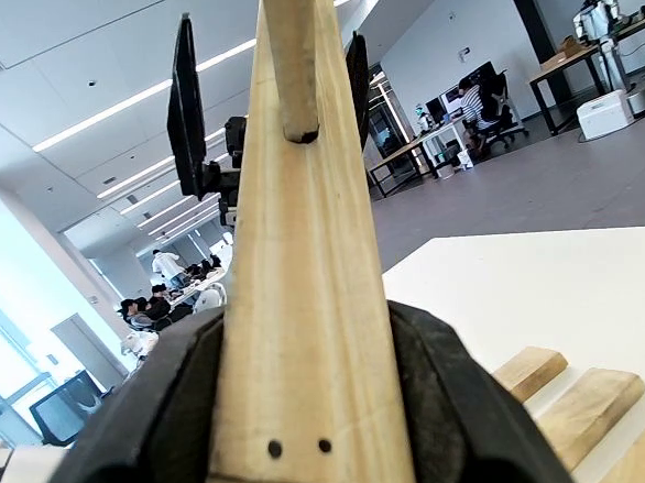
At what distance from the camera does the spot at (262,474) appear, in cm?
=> The range from the camera to the spot at (262,474) is 6.3 centimeters.
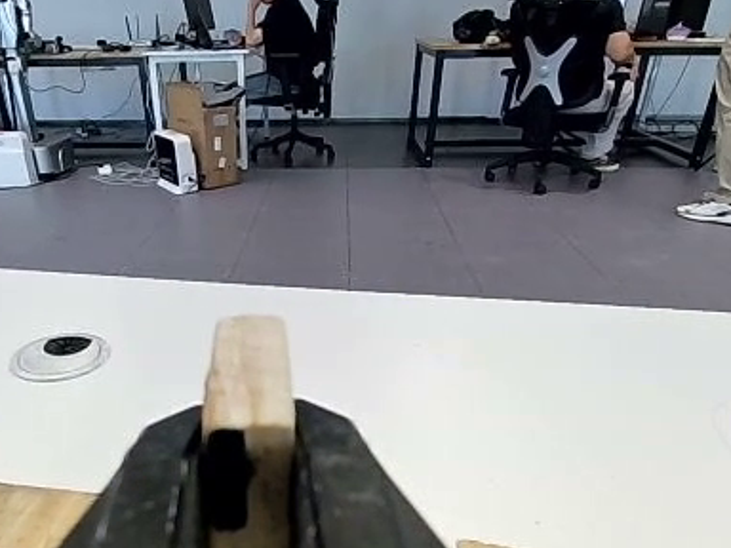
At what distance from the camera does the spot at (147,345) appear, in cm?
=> The range from the camera to the spot at (147,345) is 37.2 centimeters.
